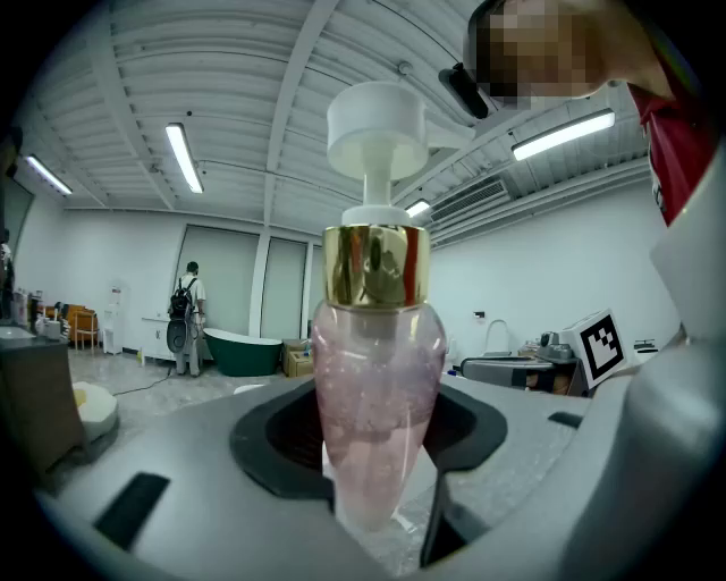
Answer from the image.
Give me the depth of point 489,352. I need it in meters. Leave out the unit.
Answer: 2.303
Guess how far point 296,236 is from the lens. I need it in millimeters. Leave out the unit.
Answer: 3550
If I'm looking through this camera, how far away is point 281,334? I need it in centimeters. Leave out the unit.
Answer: 324.8
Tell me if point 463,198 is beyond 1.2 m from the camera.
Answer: yes
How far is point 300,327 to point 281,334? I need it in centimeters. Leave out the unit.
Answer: 40.1
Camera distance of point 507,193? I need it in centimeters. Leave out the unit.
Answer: 186.0
